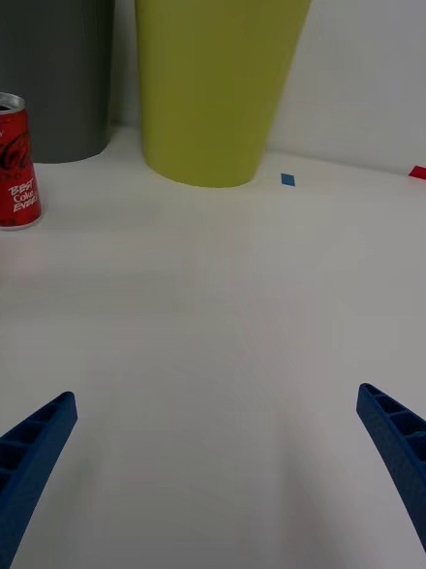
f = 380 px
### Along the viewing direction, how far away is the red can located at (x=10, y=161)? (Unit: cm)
I'd say 31.1 cm.

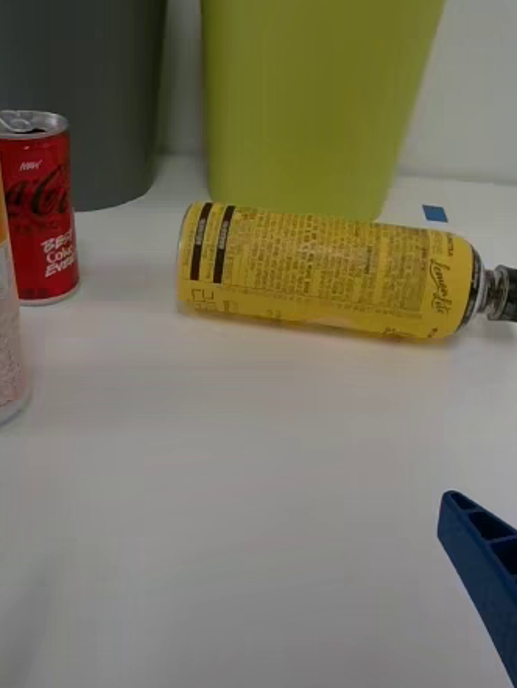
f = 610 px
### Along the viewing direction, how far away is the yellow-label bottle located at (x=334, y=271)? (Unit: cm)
I'd say 33.7 cm.

